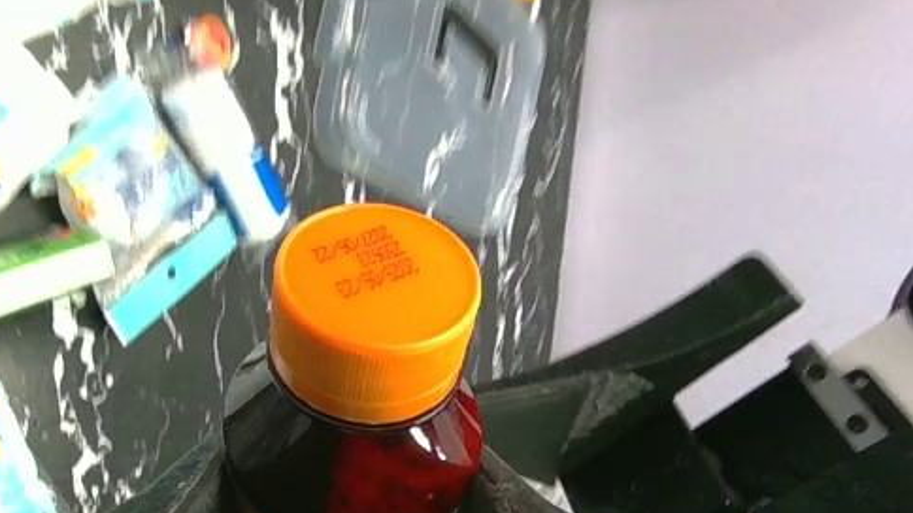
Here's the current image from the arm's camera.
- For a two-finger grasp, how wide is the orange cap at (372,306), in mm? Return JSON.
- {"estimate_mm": 27}
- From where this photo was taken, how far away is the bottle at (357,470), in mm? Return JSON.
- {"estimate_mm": 111}
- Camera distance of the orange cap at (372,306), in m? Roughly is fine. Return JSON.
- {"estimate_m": 0.10}
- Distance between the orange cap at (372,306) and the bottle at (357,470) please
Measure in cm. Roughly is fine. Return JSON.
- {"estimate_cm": 3}
